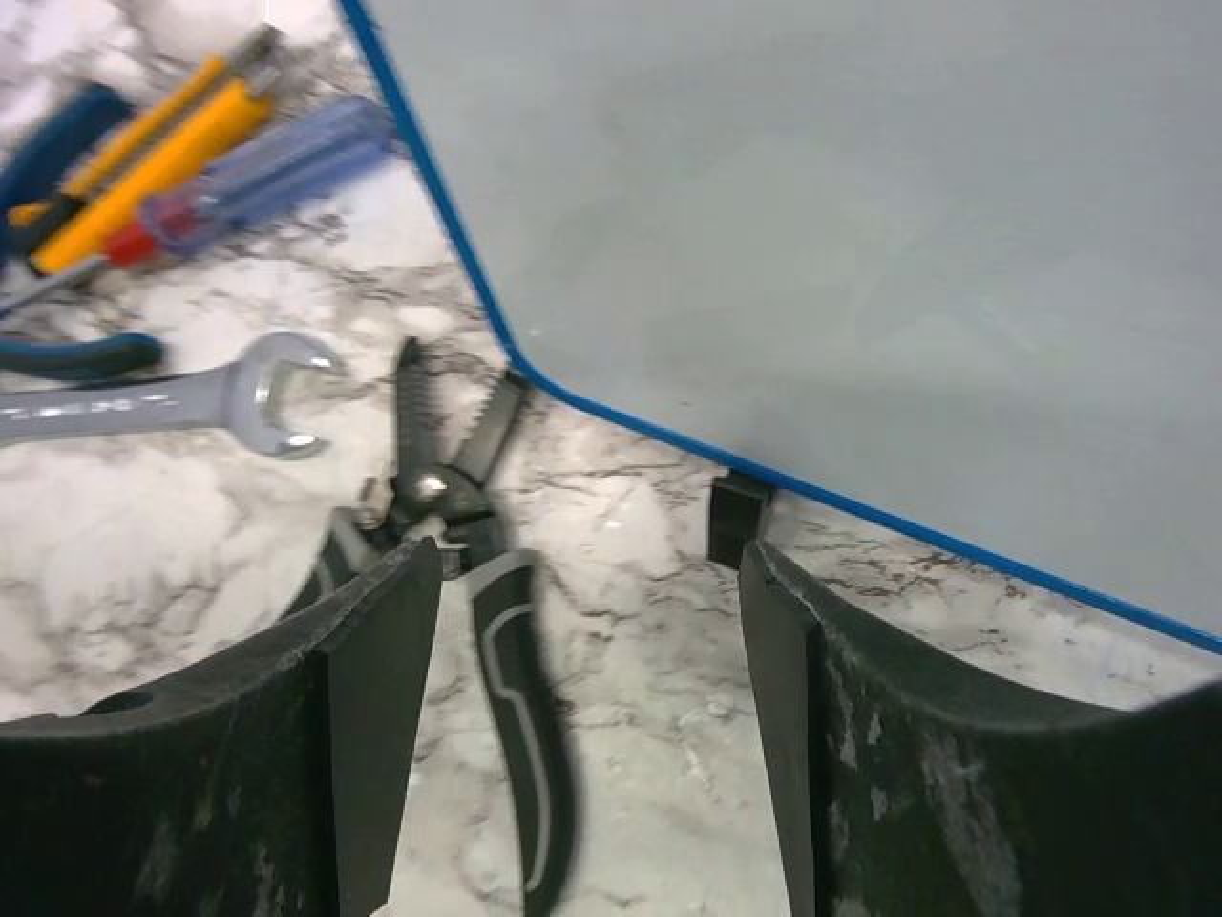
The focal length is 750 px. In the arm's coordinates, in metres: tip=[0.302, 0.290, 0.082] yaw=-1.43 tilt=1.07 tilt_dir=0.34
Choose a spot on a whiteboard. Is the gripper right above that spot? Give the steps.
Whiteboard: pixel (884, 256)
Spot straight below the gripper: (677, 568)
Error right in the image ≈ 0.059 m
Error up in the image ≈ 0.041 m
Image right, in the arm's axes = (cos(yaw), sin(yaw)) = (cos(-1.43), sin(-1.43)) = (0.140, -0.990)
Image up, in the arm's axes = (-sin(yaw), cos(yaw)) = (0.990, 0.140)
Move = error right · image right + error up · image up = 0.059 · (0.140, -0.990) + 0.041 · (0.990, 0.140) = (0.049, -0.053) m
New position = tip + move = (0.302, 0.290) + (0.049, -0.053) = (0.351, 0.237) m
Distance to move = √(0.049² + (-0.053)²) = 0.072 m
Lined up (within 0.02 m)? 0.072 ≥ 0.02, so no
